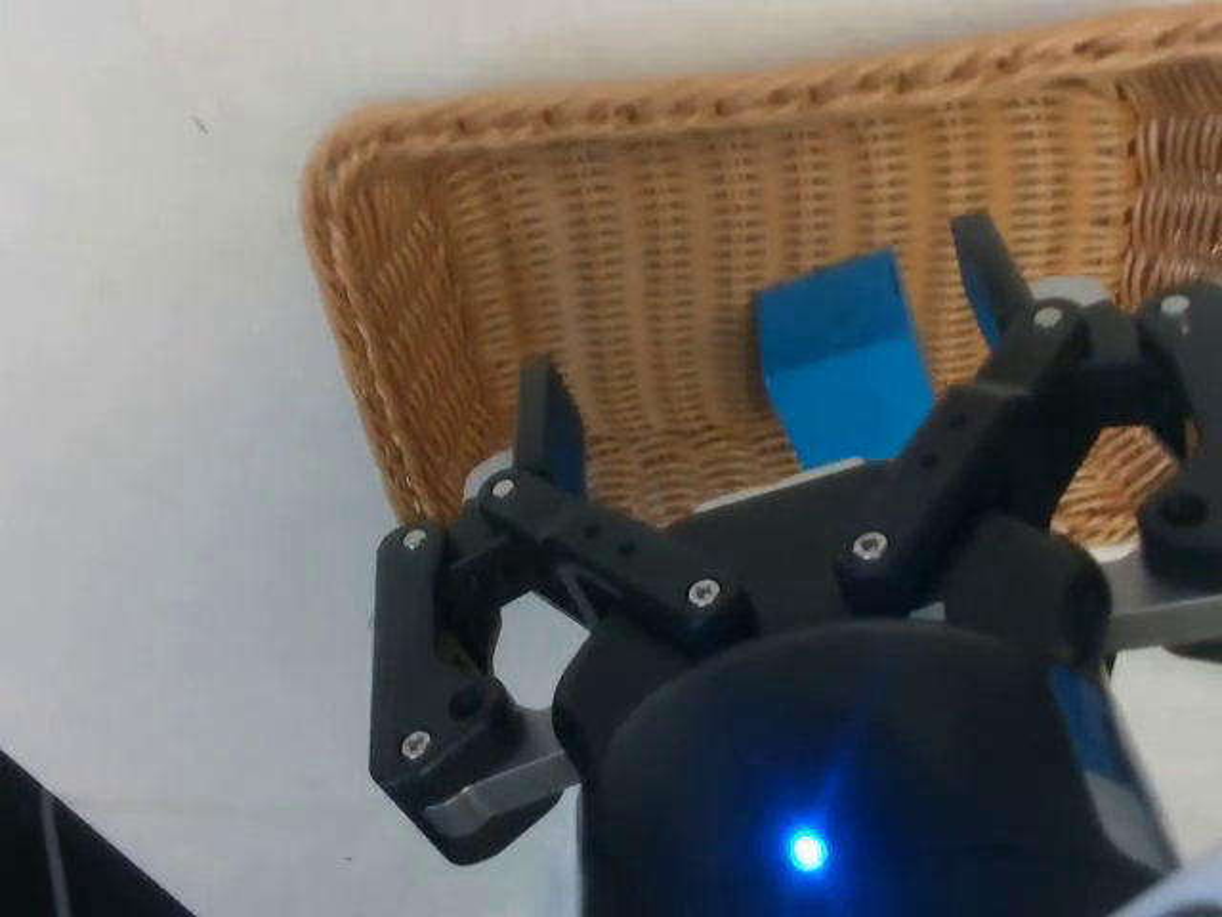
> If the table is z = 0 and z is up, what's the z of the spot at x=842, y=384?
about 6 centimeters
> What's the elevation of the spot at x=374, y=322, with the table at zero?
about 6 centimeters
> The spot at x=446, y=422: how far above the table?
about 3 centimeters
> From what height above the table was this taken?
about 37 centimeters
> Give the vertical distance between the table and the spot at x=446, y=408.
about 3 centimeters
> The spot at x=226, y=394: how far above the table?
about 0 centimeters
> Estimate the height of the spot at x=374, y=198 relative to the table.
about 4 centimeters
